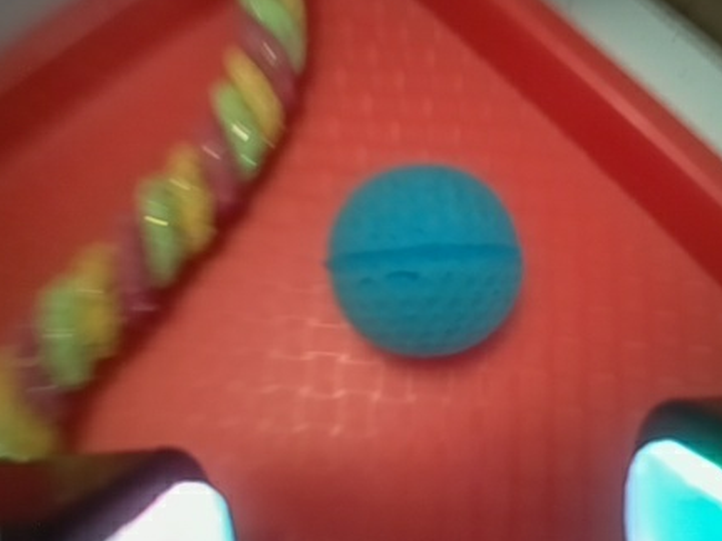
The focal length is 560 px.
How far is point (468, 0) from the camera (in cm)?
14.8
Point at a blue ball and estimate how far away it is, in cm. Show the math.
Position in the image: (424, 260)
Opposite edges: (327, 261), (521, 261)
Apparent size = 521 − 327 = 194 px
Physical size ≈ 3.8 cm
Depth = focal length × physical size / apparent size = 560 × 3.8 / 194 = 11.0 cm
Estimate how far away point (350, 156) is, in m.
0.147
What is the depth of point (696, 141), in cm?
13.1
